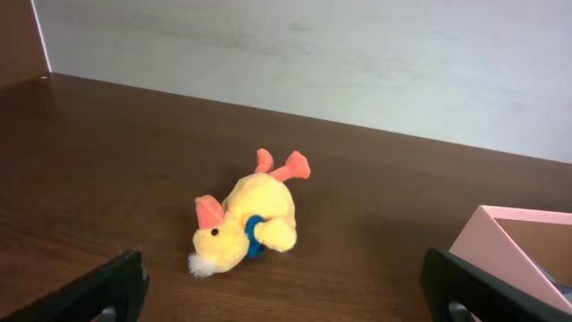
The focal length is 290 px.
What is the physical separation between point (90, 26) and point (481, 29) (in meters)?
0.750

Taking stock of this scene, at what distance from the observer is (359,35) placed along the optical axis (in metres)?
0.537

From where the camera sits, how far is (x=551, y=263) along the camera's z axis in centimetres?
27.0

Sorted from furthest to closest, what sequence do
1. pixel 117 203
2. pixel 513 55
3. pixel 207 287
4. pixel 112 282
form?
1. pixel 513 55
2. pixel 117 203
3. pixel 207 287
4. pixel 112 282

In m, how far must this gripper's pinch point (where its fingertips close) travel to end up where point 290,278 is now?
0.198

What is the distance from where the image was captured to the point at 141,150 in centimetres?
42.3

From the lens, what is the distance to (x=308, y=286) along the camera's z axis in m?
0.273

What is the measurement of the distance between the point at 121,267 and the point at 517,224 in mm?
296

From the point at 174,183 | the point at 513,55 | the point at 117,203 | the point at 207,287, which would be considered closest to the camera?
the point at 207,287

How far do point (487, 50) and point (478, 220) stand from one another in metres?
0.431

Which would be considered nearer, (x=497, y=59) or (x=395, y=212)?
(x=395, y=212)

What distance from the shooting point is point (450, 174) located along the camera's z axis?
0.497 m

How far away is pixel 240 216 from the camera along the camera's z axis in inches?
10.68

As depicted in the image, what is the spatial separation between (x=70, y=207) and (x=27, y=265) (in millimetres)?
74

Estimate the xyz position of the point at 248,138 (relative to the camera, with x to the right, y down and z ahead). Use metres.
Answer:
(-0.067, -0.041, 0.502)

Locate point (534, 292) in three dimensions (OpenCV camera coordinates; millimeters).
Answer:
(164, 86, 190)

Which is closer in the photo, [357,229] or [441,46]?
[357,229]

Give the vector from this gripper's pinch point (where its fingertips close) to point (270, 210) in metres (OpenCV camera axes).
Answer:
(-0.016, 0.013, 0.186)

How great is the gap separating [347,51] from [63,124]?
0.502 metres

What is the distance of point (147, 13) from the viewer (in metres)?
0.560

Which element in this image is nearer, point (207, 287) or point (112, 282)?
point (112, 282)

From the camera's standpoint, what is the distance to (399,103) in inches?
23.24

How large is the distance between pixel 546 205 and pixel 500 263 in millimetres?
349

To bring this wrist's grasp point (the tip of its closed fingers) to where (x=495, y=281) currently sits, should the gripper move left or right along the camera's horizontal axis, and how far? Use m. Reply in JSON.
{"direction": "right", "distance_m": 0.051}

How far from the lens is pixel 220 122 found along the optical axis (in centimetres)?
53.7

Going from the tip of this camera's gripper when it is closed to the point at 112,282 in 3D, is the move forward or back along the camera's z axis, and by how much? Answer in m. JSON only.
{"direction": "back", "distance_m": 0.019}

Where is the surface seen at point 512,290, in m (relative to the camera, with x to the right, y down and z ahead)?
(0.051, 0.029, 0.065)
